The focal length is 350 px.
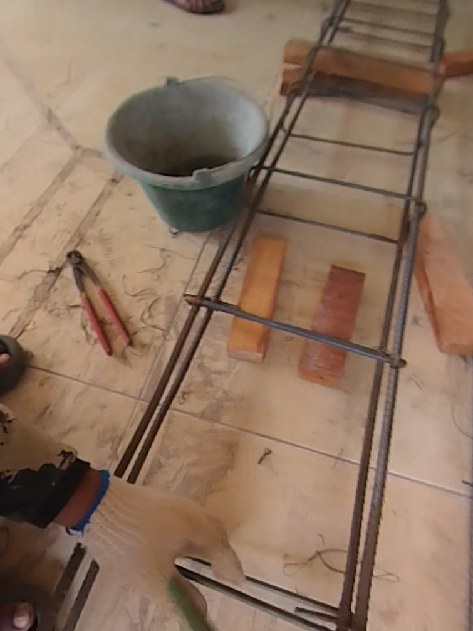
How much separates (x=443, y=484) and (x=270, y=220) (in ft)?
1.683

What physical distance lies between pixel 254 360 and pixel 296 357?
0.073 m

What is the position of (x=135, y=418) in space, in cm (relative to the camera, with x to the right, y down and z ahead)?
(-14.8, 15.0, 51.9)

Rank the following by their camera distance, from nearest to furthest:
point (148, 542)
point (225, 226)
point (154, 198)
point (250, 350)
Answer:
1. point (148, 542)
2. point (250, 350)
3. point (154, 198)
4. point (225, 226)

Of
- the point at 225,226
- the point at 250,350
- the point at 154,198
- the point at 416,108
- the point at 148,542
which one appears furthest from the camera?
the point at 416,108

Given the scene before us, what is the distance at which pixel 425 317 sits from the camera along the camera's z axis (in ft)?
1.965

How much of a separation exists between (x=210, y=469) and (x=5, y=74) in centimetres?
114.4

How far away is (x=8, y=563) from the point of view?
1.422 feet

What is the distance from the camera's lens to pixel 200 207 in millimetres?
620

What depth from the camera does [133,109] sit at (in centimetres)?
62.3

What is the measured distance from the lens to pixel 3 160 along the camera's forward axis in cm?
80.3

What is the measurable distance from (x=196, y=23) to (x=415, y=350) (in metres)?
1.052

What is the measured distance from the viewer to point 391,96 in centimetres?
96.3

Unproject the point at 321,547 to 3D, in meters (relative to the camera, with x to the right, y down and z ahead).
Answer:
(0.105, 0.287, 0.439)

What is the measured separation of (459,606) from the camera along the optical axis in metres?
0.407

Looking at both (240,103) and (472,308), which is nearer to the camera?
(472,308)

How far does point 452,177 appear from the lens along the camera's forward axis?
0.762m

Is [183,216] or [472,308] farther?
[183,216]

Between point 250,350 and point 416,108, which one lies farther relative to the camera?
point 416,108

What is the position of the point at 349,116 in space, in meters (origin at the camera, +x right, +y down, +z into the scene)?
(0.298, -0.524, 0.940)

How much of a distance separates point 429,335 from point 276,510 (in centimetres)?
36.6

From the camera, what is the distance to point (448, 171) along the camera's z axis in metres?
0.770

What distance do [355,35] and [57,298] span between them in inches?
50.71
